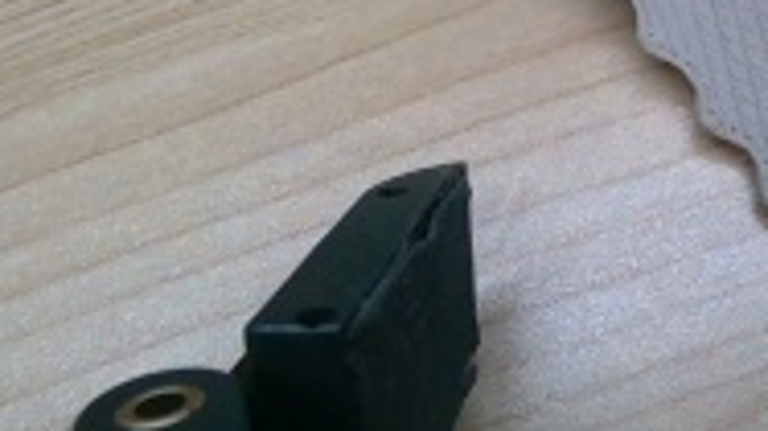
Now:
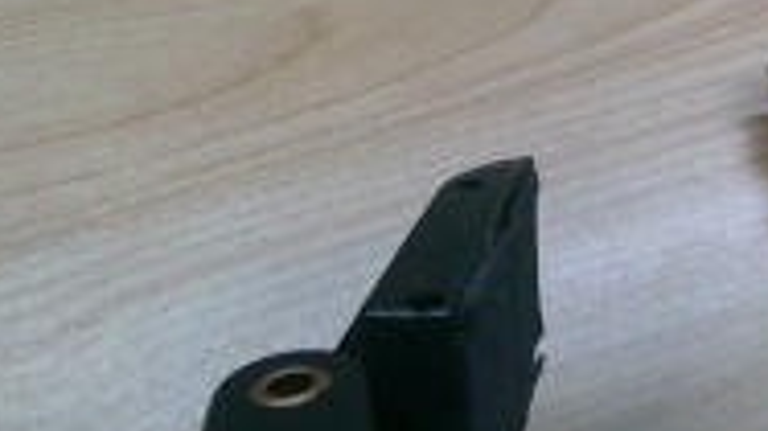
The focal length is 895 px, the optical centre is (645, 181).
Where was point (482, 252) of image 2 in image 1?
on the gripper
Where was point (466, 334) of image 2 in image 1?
on the gripper
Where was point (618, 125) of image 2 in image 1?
out of view
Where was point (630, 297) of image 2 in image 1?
out of view
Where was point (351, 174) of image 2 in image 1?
out of view
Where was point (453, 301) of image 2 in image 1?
on the gripper
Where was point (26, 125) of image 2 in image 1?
out of view
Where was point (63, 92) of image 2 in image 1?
out of view
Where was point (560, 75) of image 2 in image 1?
out of view
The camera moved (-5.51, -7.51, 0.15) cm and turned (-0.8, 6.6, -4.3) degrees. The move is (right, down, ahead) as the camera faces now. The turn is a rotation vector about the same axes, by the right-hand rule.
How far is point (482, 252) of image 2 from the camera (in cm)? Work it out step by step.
Match in image 1: it moves with the camera, so can't triangulate
Depth ≈ 7.9 cm
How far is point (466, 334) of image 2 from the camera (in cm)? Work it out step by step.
Match in image 1: it moves with the camera, so can't triangulate
Depth ≈ 7.2 cm
